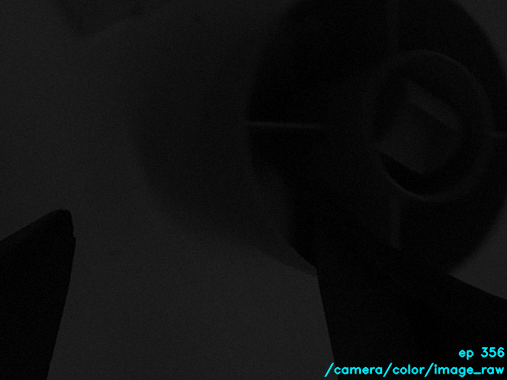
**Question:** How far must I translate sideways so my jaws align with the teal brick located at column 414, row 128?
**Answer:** Right: 93 millimetres.

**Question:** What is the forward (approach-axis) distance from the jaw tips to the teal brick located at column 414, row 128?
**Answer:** Approximately 71 millimetres.

